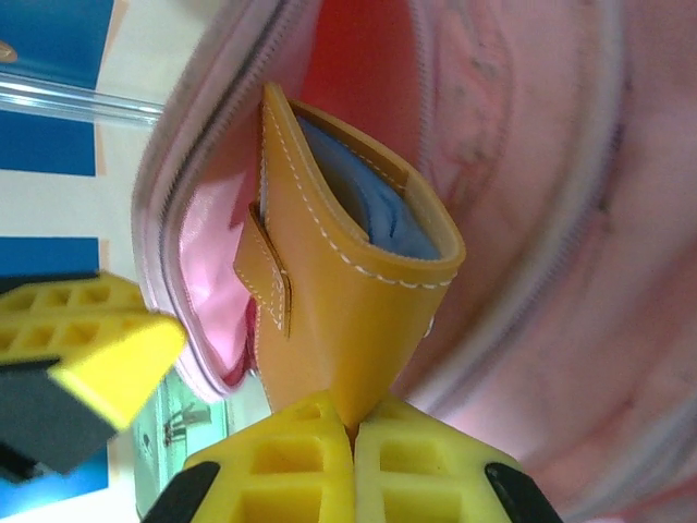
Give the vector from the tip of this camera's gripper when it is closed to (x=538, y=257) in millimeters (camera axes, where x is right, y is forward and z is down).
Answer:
(48, 14, -35)

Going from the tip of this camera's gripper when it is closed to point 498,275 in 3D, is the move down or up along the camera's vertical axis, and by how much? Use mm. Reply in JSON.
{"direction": "up", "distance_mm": 30}

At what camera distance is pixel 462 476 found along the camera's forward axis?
0.06 m

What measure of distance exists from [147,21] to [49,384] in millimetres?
598

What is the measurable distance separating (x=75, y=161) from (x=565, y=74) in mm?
821

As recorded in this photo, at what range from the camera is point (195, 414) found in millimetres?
563

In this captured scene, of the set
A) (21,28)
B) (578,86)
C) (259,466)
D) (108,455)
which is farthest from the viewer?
(108,455)

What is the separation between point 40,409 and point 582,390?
16.1 cm

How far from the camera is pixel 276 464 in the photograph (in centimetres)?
7.2

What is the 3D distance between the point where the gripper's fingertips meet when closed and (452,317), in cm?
4.7

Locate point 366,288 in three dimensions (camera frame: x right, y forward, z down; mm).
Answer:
(3, 63, 4)

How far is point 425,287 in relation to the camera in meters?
0.06

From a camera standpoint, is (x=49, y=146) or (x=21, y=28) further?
(x=49, y=146)

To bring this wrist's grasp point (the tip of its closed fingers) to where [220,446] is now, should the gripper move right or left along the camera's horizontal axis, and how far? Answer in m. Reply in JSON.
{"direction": "left", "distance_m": 0.022}

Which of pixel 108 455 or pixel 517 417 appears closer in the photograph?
pixel 517 417

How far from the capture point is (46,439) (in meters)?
0.14

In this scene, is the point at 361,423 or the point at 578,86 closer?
the point at 361,423

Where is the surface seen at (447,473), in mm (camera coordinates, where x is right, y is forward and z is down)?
(15, 64, 32)

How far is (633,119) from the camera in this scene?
97 millimetres

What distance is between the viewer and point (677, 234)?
9.7 cm

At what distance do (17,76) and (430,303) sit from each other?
0.84m

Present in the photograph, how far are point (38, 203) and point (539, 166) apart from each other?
80.4cm

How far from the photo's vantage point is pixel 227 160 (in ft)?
0.35

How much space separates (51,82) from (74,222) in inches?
8.96

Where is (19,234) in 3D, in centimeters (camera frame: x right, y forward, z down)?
(-51.5, 66.8, -3.9)

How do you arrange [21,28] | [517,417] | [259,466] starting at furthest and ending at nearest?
[21,28] → [517,417] → [259,466]

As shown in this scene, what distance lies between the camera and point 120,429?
144mm
